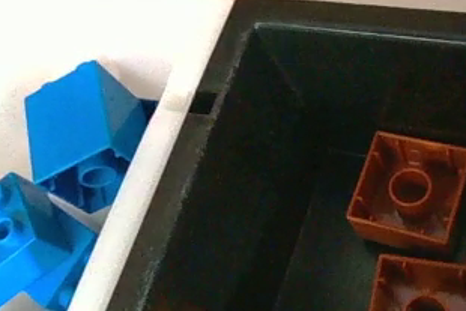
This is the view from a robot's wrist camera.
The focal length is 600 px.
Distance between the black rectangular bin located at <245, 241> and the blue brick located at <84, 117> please It comes to 7.2 centimeters.
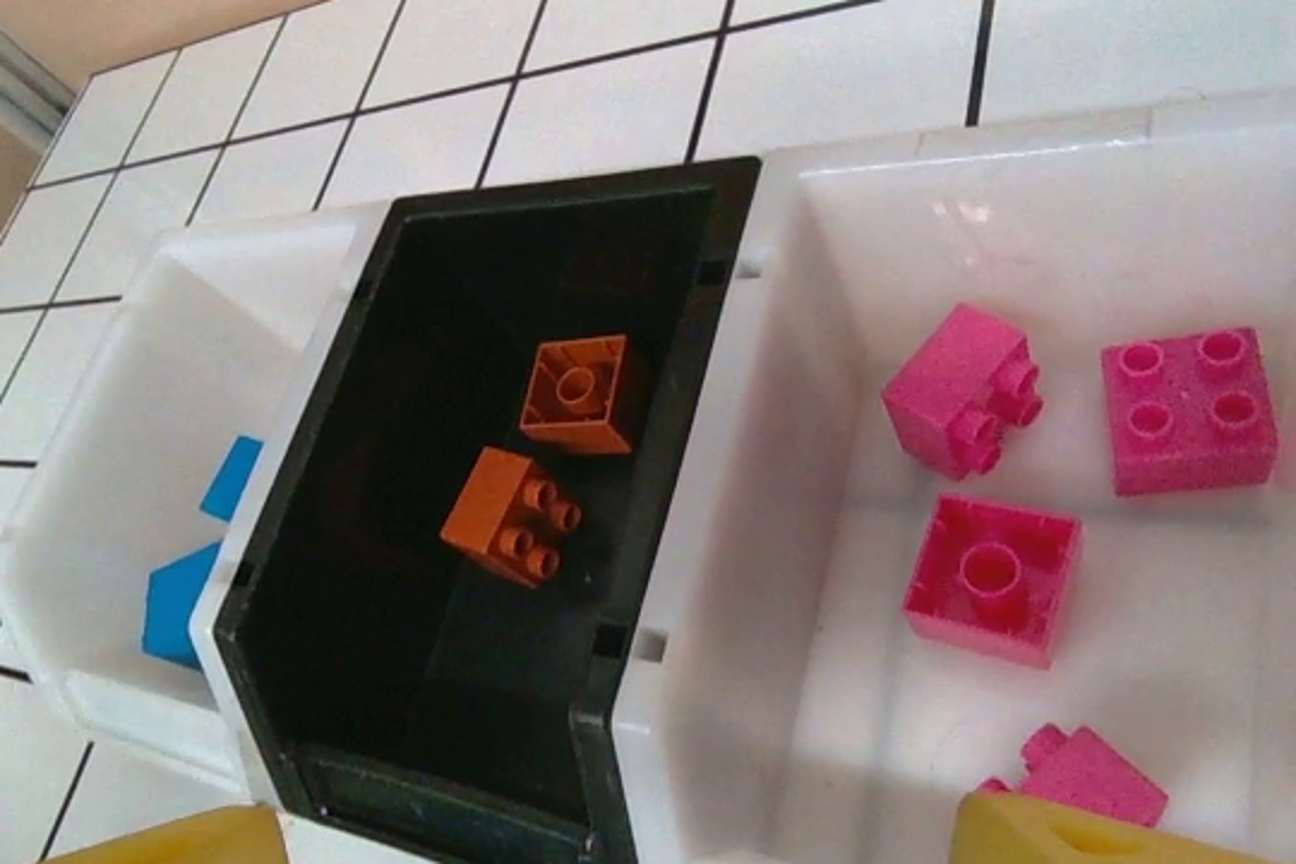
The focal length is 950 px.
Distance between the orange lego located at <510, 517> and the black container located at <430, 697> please It comes to 6.6 centimeters.
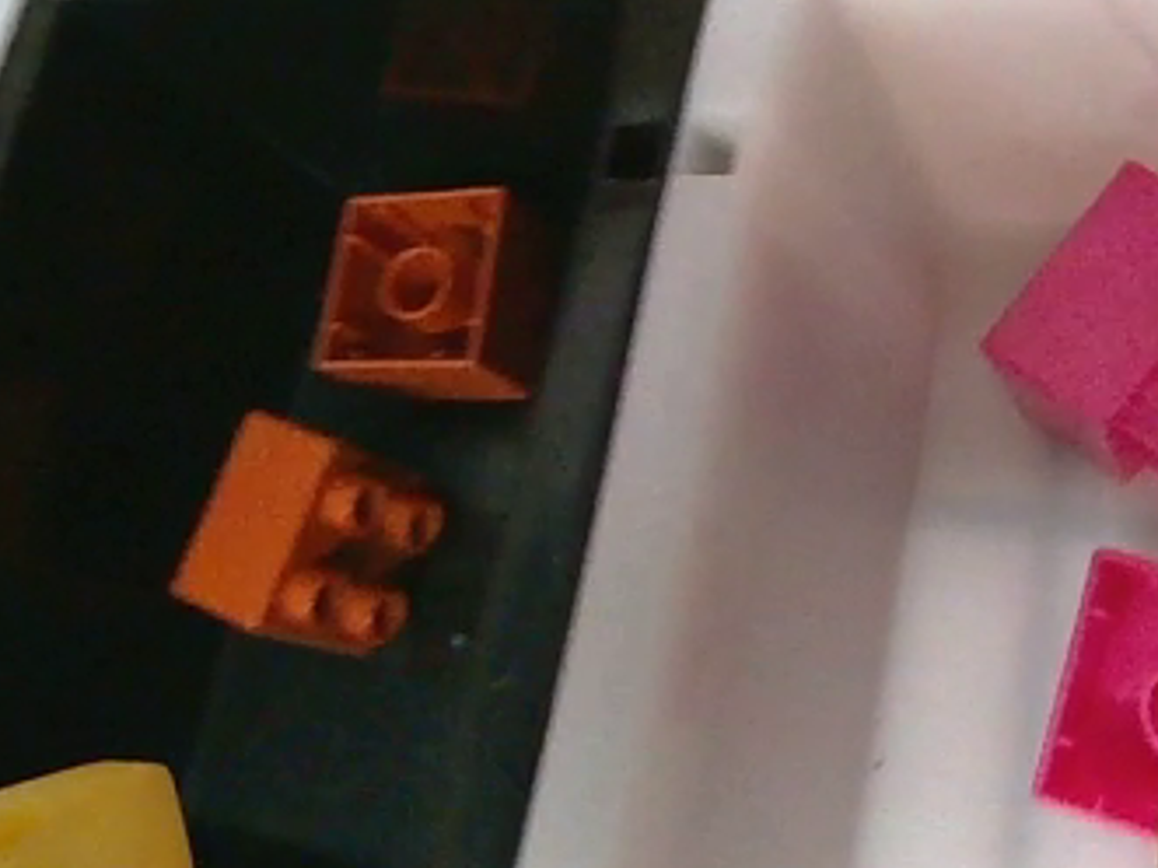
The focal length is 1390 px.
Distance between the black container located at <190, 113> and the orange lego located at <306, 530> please It comes to 7.3 centimeters.
